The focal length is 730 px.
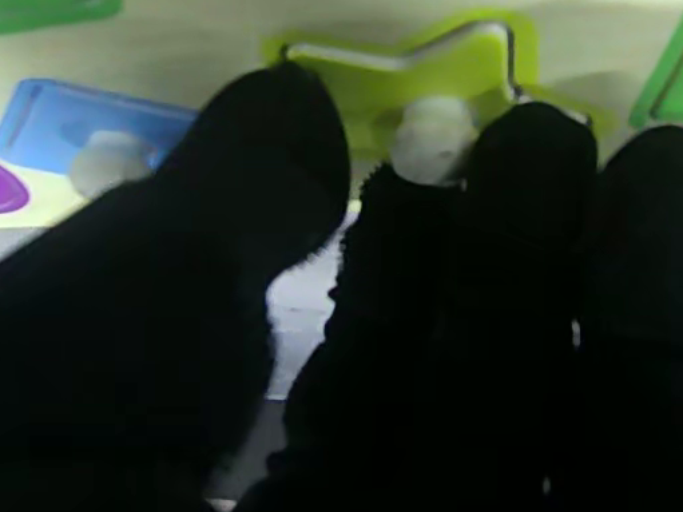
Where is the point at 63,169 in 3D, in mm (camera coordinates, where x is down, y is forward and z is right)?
(-18, 148, -55)

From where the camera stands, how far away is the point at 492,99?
0.10m

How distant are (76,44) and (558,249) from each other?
7.4 cm

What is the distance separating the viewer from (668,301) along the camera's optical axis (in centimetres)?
8.4

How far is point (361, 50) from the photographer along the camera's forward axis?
99mm

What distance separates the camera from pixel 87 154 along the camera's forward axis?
131mm

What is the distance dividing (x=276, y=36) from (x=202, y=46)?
11 mm

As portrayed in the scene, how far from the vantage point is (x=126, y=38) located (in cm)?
10.4

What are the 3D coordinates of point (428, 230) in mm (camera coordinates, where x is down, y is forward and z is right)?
(-4, 113, 14)

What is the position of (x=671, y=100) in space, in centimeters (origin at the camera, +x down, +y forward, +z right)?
(-2.2, 10.2, 4.7)

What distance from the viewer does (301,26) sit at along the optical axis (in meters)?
0.10

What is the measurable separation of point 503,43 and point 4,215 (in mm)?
131

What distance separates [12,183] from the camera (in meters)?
0.16

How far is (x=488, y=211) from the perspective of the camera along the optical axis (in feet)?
0.31

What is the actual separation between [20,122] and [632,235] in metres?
0.10

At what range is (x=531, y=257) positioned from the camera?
0.09 metres
